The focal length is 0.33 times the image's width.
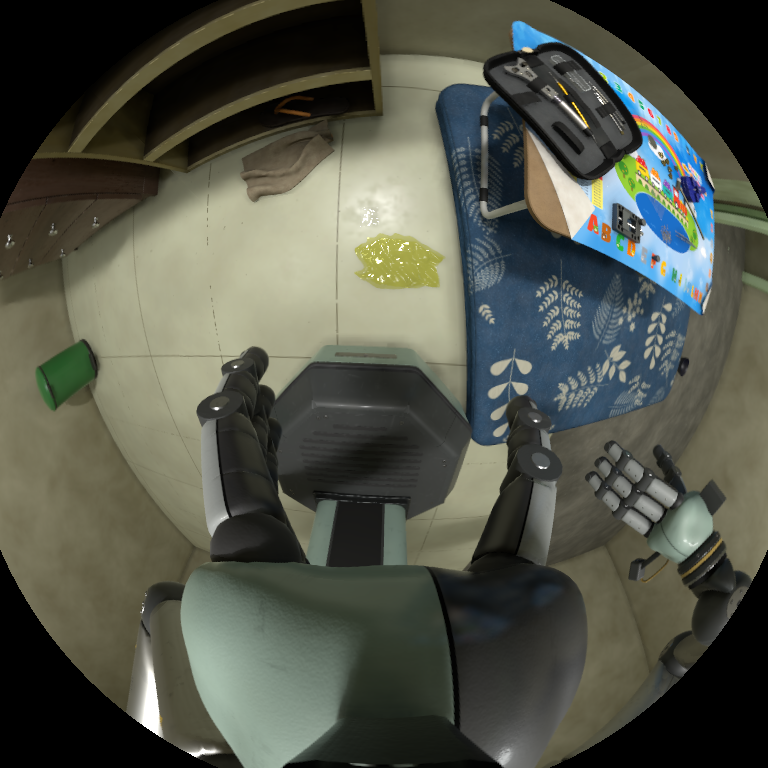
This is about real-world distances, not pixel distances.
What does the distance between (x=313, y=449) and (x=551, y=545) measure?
2.056 m

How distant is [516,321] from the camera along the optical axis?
540 mm

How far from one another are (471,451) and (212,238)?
109.9 centimetres

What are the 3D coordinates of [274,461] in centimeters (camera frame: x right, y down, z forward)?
(-5.6, 4.0, 11.7)

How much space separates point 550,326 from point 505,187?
36.0 cm

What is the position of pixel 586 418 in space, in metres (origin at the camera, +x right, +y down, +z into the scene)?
(0.710, 0.121, 0.679)

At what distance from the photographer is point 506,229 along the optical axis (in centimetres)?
43.9

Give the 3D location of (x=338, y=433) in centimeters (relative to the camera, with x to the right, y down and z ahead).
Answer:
(-9.2, 10.0, 49.8)

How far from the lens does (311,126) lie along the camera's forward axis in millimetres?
381

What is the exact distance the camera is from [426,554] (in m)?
1.296

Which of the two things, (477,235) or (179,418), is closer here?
(477,235)

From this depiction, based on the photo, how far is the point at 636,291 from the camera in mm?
457

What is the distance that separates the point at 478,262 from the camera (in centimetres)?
48.4

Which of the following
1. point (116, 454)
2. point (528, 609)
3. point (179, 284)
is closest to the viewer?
point (528, 609)

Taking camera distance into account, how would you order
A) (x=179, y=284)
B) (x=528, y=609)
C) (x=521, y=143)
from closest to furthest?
(x=528, y=609) < (x=521, y=143) < (x=179, y=284)

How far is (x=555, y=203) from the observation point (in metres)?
0.200

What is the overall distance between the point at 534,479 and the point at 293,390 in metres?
0.509

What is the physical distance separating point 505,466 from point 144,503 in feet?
8.129

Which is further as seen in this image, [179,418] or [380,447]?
[179,418]

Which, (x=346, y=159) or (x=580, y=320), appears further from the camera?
(x=580, y=320)

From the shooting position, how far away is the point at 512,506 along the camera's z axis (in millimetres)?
66

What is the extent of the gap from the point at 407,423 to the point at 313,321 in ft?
1.235

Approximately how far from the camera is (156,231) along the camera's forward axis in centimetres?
47.7
